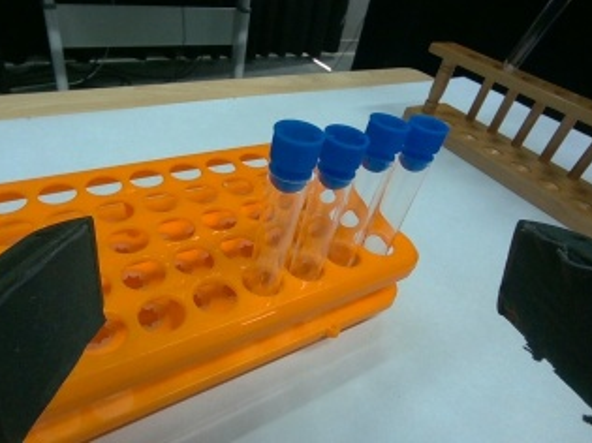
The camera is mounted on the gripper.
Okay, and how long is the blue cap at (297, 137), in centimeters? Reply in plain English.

The estimate for the length of the blue cap at (297, 137) is 2.3 cm.

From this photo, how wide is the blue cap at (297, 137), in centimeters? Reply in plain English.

To fit around the blue cap at (297, 137), the fingers should spread 1.4 cm.

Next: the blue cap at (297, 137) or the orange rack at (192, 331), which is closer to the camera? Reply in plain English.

Comparing the blue cap at (297, 137) and the orange rack at (192, 331), the smaller distance from the camera belongs to the blue cap.

